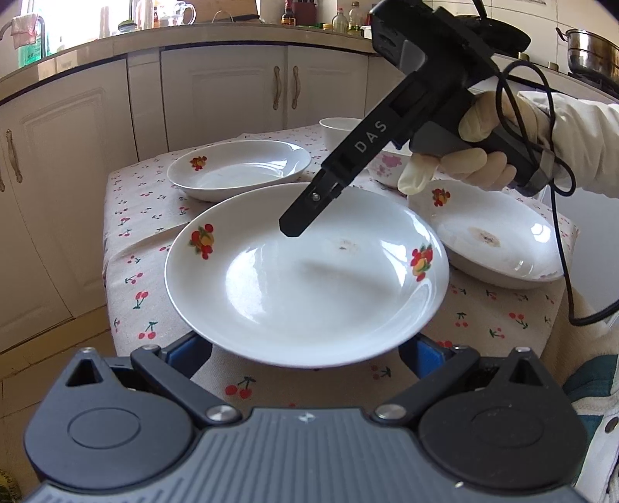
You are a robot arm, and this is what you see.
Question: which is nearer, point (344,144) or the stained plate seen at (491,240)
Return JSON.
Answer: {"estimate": "point (344,144)"}

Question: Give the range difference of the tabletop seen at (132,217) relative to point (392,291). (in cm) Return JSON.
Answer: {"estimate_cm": 11.4}

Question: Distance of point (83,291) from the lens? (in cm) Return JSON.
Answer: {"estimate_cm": 68.0}

